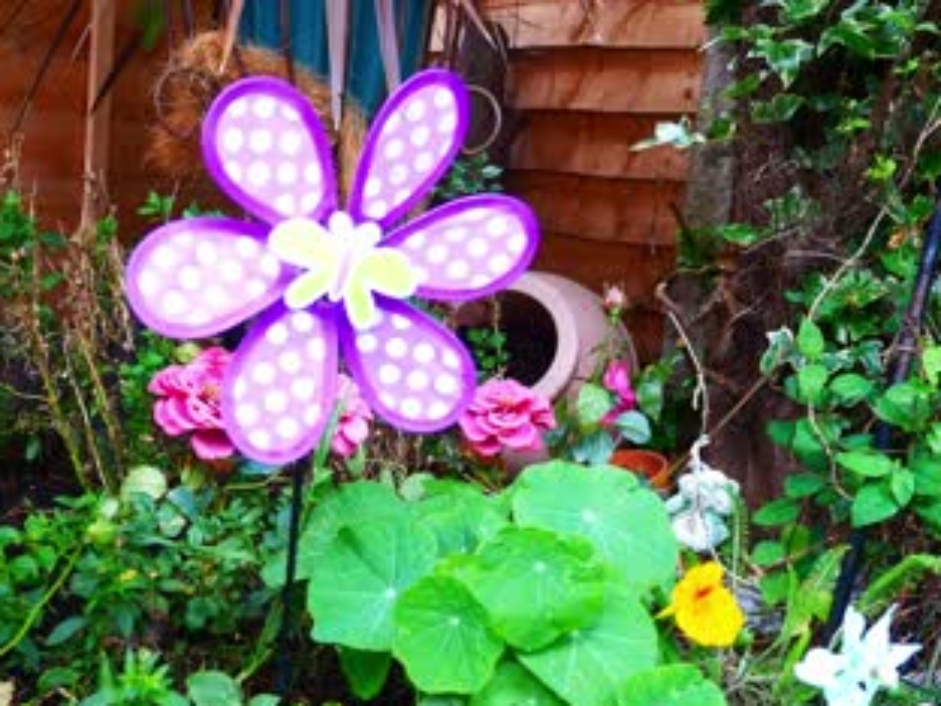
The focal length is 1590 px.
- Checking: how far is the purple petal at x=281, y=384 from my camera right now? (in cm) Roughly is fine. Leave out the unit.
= 100
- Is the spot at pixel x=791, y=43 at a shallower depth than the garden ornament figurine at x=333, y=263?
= Nope.
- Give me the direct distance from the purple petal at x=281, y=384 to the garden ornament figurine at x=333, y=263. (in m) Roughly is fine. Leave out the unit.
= 0.08
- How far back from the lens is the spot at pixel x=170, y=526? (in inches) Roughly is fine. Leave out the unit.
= 49
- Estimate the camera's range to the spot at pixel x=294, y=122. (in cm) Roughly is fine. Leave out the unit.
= 100
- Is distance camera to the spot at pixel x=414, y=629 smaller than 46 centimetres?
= Nope.
